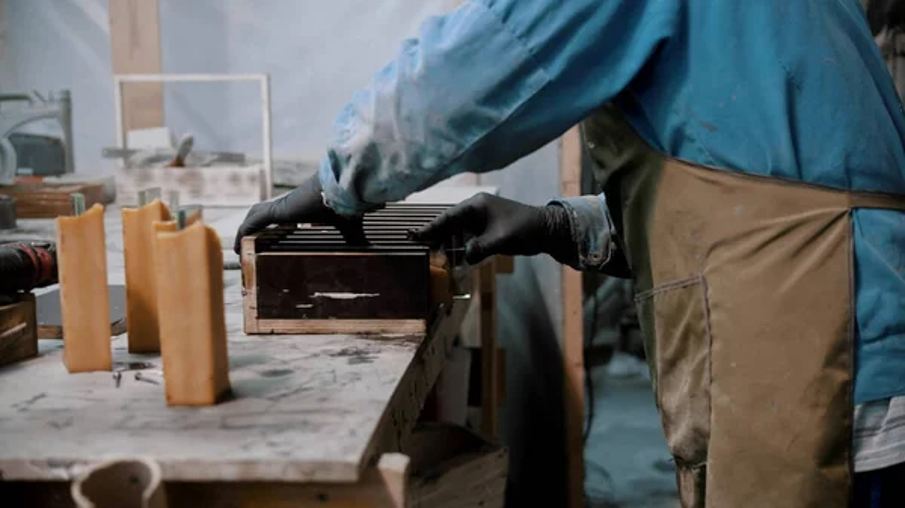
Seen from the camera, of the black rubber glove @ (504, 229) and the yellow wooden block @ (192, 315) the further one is the black rubber glove.
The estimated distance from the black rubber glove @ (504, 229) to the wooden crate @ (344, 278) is 0.3 m.
